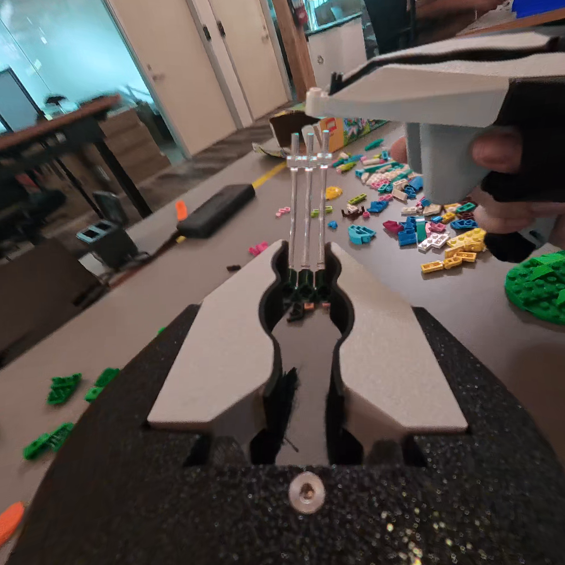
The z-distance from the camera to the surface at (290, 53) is 3.2 metres.
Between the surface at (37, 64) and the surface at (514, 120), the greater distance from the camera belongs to the surface at (37, 64).
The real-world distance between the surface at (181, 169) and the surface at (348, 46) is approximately 2.6 metres.
